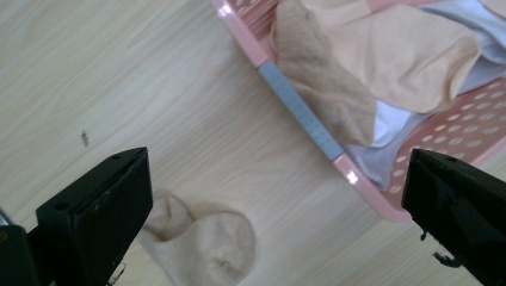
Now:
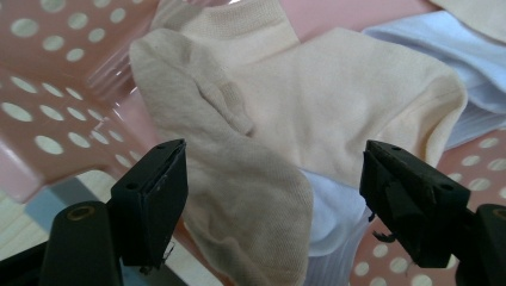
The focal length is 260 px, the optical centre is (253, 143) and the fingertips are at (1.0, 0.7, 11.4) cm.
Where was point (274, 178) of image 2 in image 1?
[353, 92]
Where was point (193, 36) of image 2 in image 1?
[307, 5]
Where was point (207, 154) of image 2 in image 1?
[313, 75]
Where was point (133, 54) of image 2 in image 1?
[279, 10]
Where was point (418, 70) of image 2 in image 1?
[449, 32]
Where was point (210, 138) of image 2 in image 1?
[318, 64]
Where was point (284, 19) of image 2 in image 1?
out of view
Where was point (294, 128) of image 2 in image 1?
[364, 67]
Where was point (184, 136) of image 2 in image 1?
[298, 64]
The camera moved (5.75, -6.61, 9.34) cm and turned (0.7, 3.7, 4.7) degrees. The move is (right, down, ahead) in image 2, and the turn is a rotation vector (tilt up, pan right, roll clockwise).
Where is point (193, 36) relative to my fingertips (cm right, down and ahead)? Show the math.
Match in image 1: (307, 5)
Lens distortion: small
With the camera's turn undone = (307, 5) rotated by (-0.7, -3.7, -4.7) degrees = (278, 7)
Shift in x = 278 - 193 = 85 px
Pixels from centre = 278 - 253 = 25 px
Depth = (focal length × move right - pixels from centre × move ahead) / shift = (260 × 5.75 - 25 × 9.34) / 85 = (1495 - 233.5) / 85 = 1261.5 / 85 = 14.8 cm
Right of the camera = (x - centre x) × depth / focal length = (193 - 253) × 14.8 / 260 = -3.4 cm
Down from the camera = (y - centre y) × depth / focal length = (36 - 143) × 14.8 / 260 = -6.1 cm
From the fingertips = (right, down, depth) - fingertips = (-3.4, -6.1, 14.8) - (1.0, 0.7, 11.4) = (-4.4, -6.8, 3.4) cm
Between the fingers? no
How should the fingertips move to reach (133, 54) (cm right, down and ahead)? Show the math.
Match in image 1: (279, 10)
Lens distortion: small
With the camera's turn undone = (279, 10) rotated by (-0.7, -3.7, -4.7) degrees = (251, 13)
Shift in x = 251 - 133 = 118 px
Pixels from centre = 251 - 253 = -2 px
Depth = (focal length × move right - pixels from centre × move ahead) / shift = (260 × 5.75 - (-2) × 9.34) / 118 = (1495 - (-18.68)) / 118 = 1513.68 / 118 = 12.8 cm
Right of the camera = (x - centre x) × depth / focal length = (133 - 253) × 12.8 / 260 = -5.9 cm
Down from the camera = (y - centre y) × depth / focal length = (54 - 143) × 12.8 / 260 = -4.4 cm
From the fingertips = (right, down, depth) - fingertips = (-5.9, -4.4, 12.8) - (1.0, 0.7, 11.4) = (-6.9, -5.1, 1.4) cm
Between the fingers? no
